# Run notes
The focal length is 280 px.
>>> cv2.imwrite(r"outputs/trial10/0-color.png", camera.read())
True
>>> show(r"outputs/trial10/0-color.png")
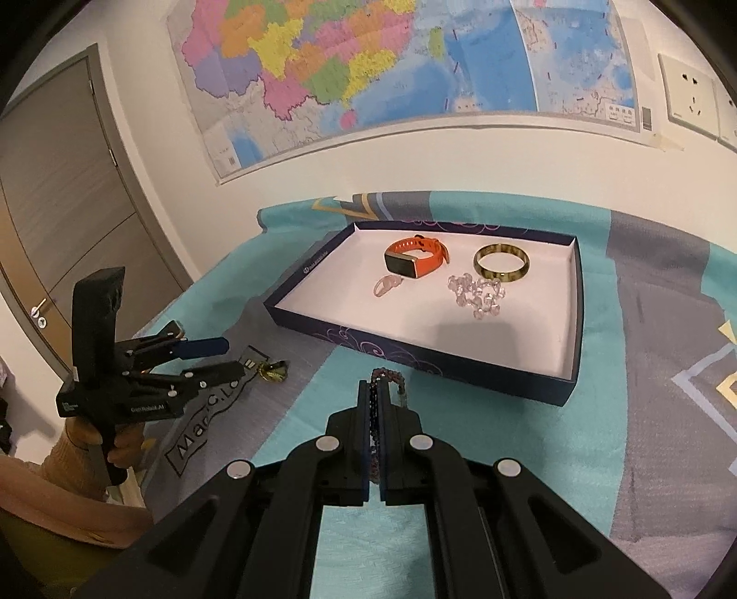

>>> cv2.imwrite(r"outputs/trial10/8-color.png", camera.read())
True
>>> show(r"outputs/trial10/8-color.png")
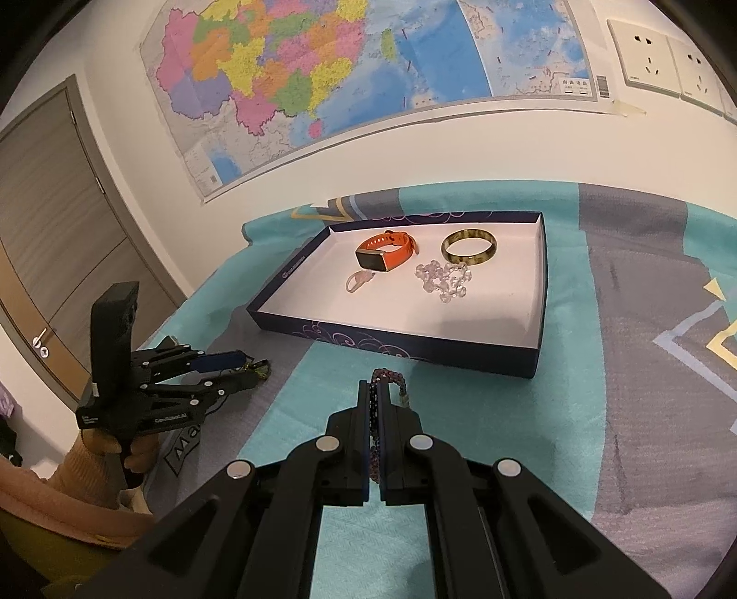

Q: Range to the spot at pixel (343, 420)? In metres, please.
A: 0.093
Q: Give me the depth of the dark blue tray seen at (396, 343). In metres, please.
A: 0.208
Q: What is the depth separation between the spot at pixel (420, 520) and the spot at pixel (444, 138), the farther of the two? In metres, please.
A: 0.182
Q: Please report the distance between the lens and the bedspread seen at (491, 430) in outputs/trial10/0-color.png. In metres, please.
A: 0.163
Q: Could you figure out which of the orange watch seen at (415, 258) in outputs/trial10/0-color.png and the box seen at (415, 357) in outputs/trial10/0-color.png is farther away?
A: orange watch
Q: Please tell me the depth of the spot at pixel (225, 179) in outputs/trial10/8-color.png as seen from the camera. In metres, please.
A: 0.571
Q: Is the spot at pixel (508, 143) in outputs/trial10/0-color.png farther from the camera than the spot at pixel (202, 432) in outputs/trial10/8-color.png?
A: Yes
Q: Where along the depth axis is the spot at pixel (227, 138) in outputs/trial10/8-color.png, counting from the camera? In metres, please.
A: 0.466
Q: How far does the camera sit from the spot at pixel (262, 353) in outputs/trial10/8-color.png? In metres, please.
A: 0.289
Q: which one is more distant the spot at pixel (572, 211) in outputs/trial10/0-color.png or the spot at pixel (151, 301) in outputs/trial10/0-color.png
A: spot at pixel (151, 301) in outputs/trial10/0-color.png
